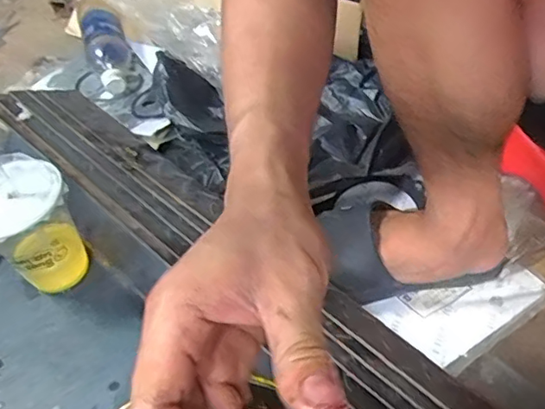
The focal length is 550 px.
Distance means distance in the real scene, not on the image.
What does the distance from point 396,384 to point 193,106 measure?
420 millimetres

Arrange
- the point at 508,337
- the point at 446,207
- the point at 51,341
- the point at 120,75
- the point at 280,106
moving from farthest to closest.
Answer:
the point at 120,75
the point at 51,341
the point at 508,337
the point at 446,207
the point at 280,106

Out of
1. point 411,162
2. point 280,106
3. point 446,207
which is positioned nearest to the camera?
point 280,106

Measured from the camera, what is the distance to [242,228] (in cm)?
24.2

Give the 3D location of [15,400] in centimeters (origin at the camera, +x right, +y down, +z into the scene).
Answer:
(-24.0, 18.3, 55.2)

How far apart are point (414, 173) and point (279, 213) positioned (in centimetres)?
44.4

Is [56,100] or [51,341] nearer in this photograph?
[51,341]

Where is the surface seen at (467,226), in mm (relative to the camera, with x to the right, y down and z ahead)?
(174, 19, 475)

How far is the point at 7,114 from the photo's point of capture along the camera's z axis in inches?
26.12

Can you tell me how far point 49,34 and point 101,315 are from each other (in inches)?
26.28

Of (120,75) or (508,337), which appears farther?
(120,75)

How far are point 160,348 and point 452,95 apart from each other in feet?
0.759

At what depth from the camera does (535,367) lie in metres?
0.515

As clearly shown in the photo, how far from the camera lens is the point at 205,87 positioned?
2.350ft

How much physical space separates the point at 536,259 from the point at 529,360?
109 mm

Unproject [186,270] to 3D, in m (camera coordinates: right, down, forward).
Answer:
(-0.035, 0.027, 0.232)

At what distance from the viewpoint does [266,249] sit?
0.234 metres

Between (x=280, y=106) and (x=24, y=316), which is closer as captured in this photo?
(x=280, y=106)

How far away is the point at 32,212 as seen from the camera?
52.0 centimetres

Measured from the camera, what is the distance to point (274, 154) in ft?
0.935

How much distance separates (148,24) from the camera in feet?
2.664

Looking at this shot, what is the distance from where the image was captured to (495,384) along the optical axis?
0.509m

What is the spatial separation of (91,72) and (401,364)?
65.5 cm
